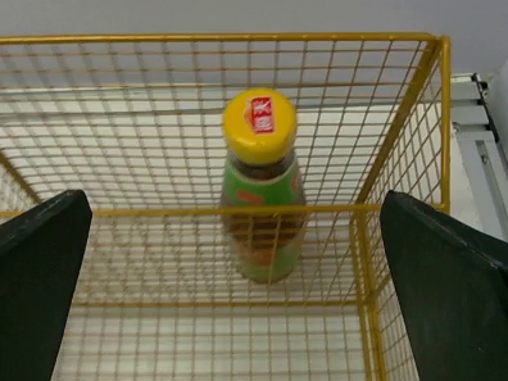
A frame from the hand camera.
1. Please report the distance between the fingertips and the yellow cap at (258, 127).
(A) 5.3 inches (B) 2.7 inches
(B) 2.7 inches
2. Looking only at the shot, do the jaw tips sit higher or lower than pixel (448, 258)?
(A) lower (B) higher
(B) higher
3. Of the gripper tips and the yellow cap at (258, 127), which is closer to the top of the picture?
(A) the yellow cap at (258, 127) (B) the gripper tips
(A) the yellow cap at (258, 127)
